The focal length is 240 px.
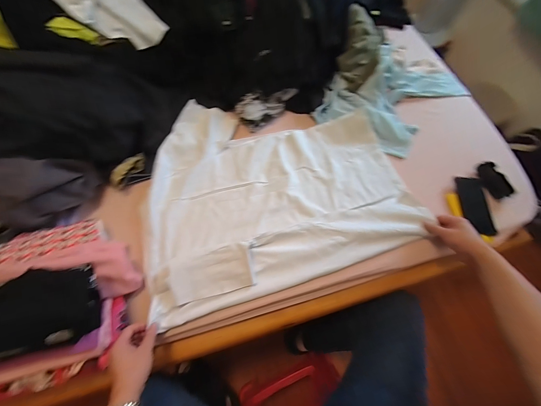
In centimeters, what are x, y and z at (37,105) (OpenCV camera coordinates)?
(-49.6, -20.7, 50.6)

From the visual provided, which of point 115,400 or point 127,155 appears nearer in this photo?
point 115,400

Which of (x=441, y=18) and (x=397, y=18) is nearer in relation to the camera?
(x=397, y=18)

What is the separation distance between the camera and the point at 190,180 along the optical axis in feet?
2.184

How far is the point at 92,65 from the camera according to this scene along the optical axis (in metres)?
0.561

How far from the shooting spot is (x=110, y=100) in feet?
1.954

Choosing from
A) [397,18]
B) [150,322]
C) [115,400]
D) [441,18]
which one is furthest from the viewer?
[441,18]

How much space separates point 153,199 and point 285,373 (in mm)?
798

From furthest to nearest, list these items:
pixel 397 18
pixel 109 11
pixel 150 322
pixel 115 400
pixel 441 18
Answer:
pixel 441 18 → pixel 397 18 → pixel 109 11 → pixel 150 322 → pixel 115 400

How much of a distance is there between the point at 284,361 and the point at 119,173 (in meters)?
0.879

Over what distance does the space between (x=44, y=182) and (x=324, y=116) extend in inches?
29.54

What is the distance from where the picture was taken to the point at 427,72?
80.2cm

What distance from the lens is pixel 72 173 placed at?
58.3 cm

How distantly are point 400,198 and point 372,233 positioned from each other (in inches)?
5.41

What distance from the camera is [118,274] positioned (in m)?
0.523

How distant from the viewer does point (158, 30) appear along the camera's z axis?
0.623 metres

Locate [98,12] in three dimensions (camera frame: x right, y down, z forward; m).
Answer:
(-0.407, -0.449, 0.560)

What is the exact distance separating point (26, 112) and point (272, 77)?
1.926 feet

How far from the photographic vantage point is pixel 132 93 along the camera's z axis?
0.624 metres

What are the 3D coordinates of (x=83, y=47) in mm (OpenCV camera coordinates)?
(-436, -362, 553)

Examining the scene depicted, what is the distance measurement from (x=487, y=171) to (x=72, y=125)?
106.2cm

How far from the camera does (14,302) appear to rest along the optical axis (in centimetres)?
42.8

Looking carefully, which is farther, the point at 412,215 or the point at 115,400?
the point at 412,215
